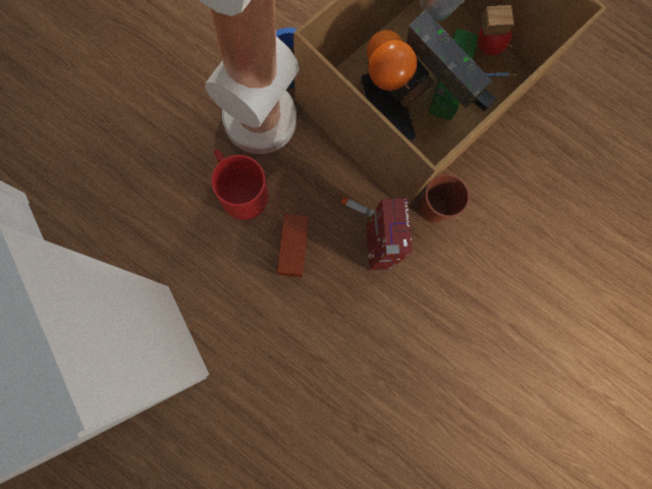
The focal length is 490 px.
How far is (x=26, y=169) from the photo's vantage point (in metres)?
0.906

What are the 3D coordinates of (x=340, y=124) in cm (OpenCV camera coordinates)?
(2.6, -21.1, 86.8)

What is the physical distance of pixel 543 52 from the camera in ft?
3.070

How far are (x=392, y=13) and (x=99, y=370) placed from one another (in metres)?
0.855

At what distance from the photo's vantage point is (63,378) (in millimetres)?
365

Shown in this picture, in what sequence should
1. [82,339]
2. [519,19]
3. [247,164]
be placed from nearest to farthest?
[82,339] → [247,164] → [519,19]

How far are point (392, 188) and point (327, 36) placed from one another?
0.286 metres

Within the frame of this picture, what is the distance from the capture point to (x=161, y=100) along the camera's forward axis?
3.100 feet

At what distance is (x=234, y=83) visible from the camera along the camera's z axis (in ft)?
2.407

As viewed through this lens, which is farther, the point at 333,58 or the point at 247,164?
the point at 333,58

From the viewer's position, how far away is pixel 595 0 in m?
0.783

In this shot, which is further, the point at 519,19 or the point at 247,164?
the point at 519,19

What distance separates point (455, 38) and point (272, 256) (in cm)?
55.0

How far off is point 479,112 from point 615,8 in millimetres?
393

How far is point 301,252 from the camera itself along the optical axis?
0.866 metres

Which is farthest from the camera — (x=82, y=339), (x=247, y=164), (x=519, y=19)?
(x=519, y=19)

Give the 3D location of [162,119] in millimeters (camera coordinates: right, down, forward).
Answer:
(-312, -238, 938)

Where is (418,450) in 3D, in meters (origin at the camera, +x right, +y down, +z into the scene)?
(0.160, 0.359, 0.854)

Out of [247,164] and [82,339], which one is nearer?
[82,339]

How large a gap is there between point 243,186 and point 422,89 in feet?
1.221

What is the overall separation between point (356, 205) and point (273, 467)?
1.578 ft

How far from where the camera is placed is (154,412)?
0.842 meters

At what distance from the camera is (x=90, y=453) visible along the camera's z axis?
2.705ft
